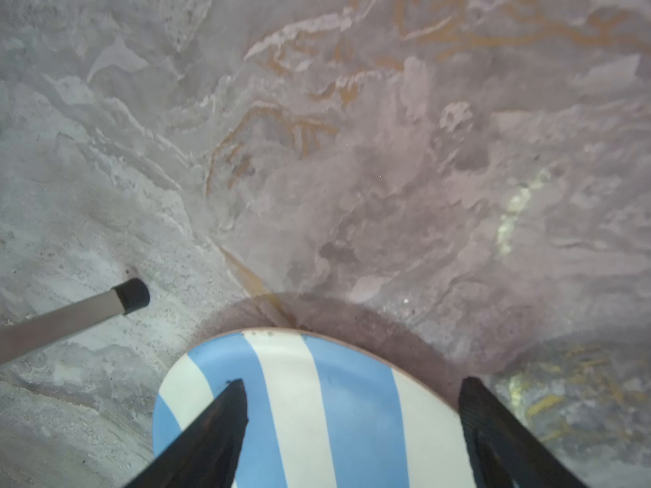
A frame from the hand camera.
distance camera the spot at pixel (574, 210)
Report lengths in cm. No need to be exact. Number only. 8
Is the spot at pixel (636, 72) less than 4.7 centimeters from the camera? no
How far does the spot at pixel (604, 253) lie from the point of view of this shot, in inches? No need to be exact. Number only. 3
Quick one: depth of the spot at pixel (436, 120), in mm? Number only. 84
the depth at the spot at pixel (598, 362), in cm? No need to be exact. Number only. 8
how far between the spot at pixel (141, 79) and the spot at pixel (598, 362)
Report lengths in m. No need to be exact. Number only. 0.20
